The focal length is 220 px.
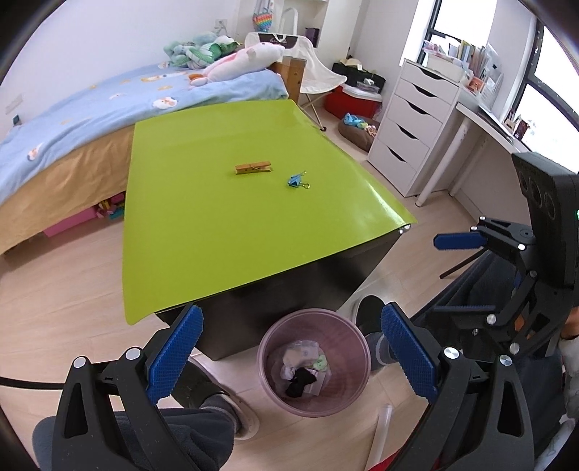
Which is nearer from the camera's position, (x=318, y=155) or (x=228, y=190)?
(x=228, y=190)

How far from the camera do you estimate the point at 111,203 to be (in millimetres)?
684

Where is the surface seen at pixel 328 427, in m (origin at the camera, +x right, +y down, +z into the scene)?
(0.093, 0.472, 0.431)

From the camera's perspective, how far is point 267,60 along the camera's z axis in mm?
596

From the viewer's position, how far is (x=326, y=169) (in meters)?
0.40

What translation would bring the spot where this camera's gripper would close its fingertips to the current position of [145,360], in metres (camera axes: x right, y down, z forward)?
(-0.055, 0.008, -0.068)

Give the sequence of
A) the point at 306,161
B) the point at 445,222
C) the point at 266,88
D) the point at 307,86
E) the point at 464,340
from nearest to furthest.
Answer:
the point at 464,340 → the point at 306,161 → the point at 266,88 → the point at 445,222 → the point at 307,86

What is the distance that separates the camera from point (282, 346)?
519mm

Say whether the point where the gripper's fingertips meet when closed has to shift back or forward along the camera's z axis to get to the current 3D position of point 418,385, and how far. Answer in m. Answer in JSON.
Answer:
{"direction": "back", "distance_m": 0.068}

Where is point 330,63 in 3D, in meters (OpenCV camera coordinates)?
(0.323, -1.552, 1.411)

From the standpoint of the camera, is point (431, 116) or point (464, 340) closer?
point (464, 340)

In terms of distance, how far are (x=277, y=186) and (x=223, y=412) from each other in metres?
0.42

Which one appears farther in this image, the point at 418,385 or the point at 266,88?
the point at 266,88

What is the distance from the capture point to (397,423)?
0.44 meters

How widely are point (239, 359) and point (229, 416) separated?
197mm

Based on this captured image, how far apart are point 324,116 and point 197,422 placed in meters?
1.93

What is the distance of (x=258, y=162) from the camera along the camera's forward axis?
0.36 meters

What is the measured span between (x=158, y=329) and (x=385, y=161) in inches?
50.71

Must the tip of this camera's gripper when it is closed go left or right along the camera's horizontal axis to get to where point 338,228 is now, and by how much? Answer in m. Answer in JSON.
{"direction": "right", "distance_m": 0.065}

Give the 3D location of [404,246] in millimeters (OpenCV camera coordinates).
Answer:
(471, 5, 856)

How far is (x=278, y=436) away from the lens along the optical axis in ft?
1.32

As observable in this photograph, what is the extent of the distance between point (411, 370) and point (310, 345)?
1.638 feet

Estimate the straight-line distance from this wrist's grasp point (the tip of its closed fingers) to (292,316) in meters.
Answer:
0.29

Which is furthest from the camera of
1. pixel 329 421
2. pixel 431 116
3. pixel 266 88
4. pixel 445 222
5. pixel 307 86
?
pixel 307 86

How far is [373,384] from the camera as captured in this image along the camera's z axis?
20.44 inches

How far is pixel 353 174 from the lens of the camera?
1.345ft

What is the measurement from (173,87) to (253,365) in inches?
40.28
